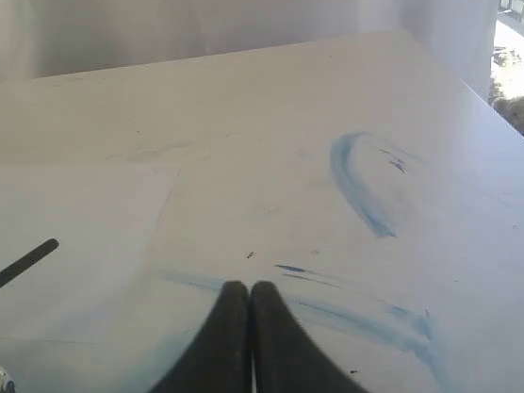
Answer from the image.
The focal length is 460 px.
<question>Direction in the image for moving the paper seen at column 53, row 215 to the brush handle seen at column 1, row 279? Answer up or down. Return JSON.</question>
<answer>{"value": "down"}</answer>
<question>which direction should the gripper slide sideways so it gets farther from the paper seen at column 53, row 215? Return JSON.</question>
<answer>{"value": "right"}</answer>
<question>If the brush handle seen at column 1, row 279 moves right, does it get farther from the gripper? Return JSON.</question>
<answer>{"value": false}</answer>
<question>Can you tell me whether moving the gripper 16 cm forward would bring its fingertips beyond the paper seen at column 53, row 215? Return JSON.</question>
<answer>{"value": false}</answer>
